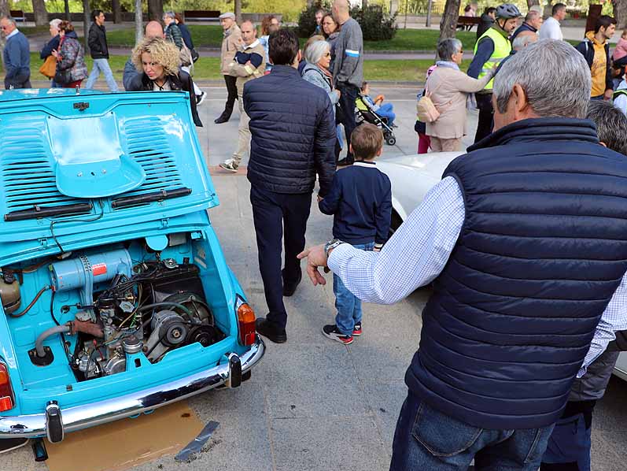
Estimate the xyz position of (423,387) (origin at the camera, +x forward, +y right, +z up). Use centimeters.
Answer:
(204, 35, -49)

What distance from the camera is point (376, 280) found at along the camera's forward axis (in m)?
2.04

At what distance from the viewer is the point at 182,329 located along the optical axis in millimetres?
3727

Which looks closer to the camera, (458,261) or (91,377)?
(458,261)

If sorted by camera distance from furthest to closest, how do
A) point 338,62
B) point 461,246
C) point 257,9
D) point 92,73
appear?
point 257,9 > point 92,73 > point 338,62 > point 461,246

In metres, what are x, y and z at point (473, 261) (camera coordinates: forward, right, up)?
(1.84, 0.45, -0.08)

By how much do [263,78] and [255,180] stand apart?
0.72m

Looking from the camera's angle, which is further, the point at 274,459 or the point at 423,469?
the point at 274,459

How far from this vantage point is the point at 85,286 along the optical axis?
371cm

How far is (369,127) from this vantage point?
443cm

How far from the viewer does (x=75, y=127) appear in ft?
12.3

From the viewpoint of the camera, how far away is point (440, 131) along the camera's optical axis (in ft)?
23.4

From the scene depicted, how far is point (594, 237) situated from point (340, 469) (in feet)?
7.10

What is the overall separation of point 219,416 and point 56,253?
1415mm

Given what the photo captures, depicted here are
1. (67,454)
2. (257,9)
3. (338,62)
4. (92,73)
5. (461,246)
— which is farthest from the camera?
(257,9)

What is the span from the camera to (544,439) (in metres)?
2.14

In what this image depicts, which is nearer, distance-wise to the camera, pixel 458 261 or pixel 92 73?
pixel 458 261

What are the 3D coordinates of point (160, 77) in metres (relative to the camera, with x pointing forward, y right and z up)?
(5.72, -1.40, 1.43)

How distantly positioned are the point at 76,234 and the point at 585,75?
8.77 feet

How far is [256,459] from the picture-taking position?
3.52 m

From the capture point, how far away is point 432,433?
2.05 meters

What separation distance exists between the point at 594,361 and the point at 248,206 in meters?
5.36

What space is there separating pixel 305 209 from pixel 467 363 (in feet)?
9.63
